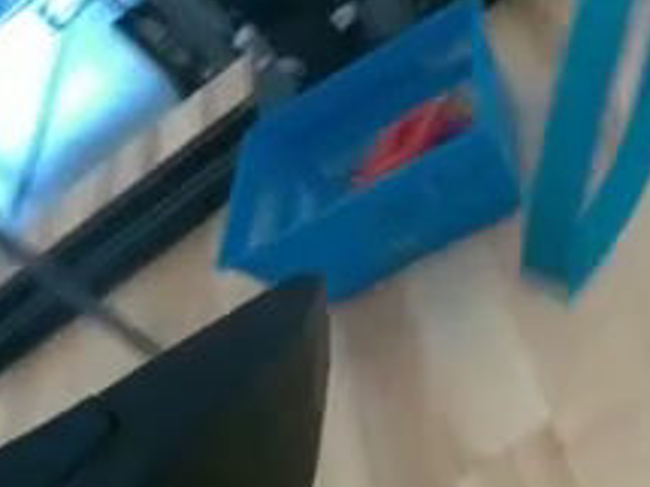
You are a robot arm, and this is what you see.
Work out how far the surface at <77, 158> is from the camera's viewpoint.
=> around 3378 mm
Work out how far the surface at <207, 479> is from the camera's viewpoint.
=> around 74 mm
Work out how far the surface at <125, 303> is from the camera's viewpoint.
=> around 655 mm
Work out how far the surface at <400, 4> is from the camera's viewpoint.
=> around 601 mm
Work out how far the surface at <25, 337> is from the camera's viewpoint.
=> around 710 mm
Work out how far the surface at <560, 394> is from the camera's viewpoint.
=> around 364 mm
